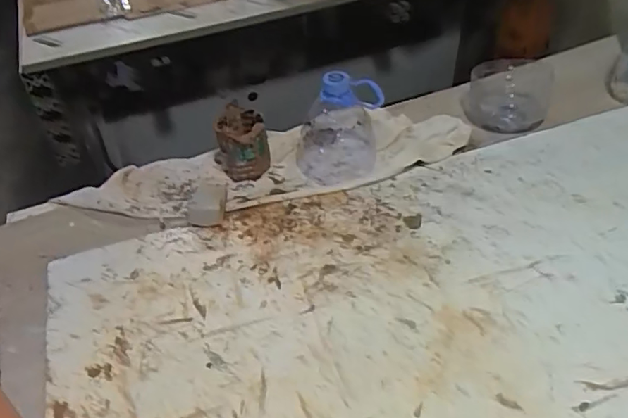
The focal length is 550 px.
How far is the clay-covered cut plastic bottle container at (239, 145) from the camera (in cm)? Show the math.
Opposite edges: (235, 100), (235, 181)
Real span: about 10.4 cm
Apparent span = 181 - 100 = 81 px
Distance from the camera = focal length * real span / apparent span = 550 * 10.4 / 81 = 70.6 cm
